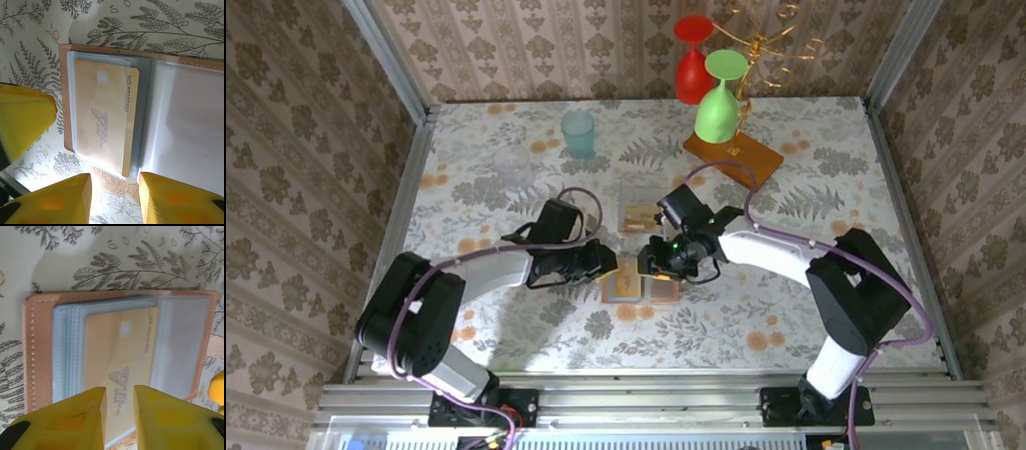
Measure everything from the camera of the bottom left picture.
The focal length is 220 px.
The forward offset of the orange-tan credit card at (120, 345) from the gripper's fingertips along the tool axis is 1.3 in.
